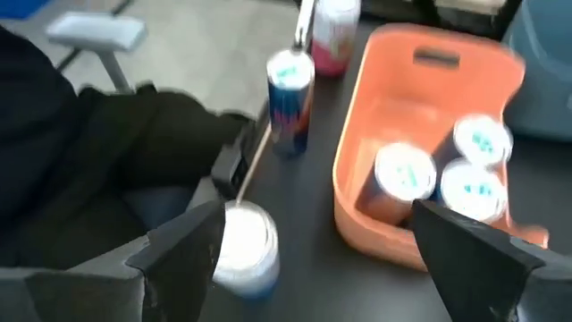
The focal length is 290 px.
Prompt: Say right or left: where are the gripper jaws relative to the white can @ (246, 241) in the photo? Return JSON.
Response: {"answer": "right"}

Prompt: Using the blue can @ (290, 89) as the origin, is the white can @ (246, 241) up or down along the image's vertical axis? Return JSON.
Response: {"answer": "down"}

